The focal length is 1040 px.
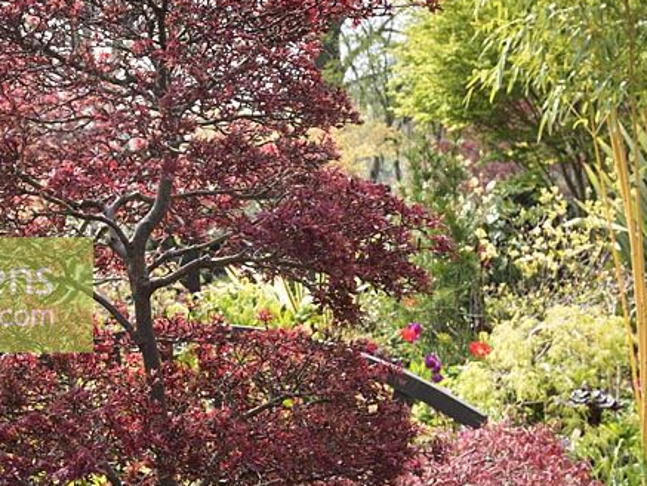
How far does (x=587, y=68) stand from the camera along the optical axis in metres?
3.74

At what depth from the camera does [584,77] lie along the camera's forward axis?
384cm

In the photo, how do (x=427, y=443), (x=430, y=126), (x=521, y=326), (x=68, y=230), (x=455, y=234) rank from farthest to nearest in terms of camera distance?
(x=430, y=126) > (x=455, y=234) > (x=521, y=326) > (x=427, y=443) > (x=68, y=230)

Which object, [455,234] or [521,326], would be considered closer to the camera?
[521,326]

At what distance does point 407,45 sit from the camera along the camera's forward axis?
35.4ft

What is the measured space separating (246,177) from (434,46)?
8.13m

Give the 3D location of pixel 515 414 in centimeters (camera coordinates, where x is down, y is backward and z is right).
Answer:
(76, -467, 86)

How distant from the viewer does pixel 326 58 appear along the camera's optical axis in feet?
42.0

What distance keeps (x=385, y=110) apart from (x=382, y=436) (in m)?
15.6

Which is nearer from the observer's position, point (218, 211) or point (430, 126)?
point (218, 211)

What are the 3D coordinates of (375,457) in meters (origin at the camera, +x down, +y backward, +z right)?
(0.43, -2.12, 0.10)

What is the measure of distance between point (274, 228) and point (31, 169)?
524 millimetres

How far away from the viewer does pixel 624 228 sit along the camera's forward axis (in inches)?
221

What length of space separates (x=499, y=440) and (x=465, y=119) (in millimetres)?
7476

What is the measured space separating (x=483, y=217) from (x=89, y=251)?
497 centimetres

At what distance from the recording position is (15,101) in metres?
2.03

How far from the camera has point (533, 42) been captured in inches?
154

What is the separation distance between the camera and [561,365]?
4.85m

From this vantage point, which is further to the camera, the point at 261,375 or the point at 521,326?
the point at 521,326

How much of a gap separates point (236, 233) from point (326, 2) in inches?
20.1

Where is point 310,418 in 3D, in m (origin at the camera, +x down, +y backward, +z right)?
(0.36, -2.16, -0.03)

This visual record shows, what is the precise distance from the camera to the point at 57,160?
206 centimetres

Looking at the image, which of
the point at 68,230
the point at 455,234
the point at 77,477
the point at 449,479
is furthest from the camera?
the point at 455,234
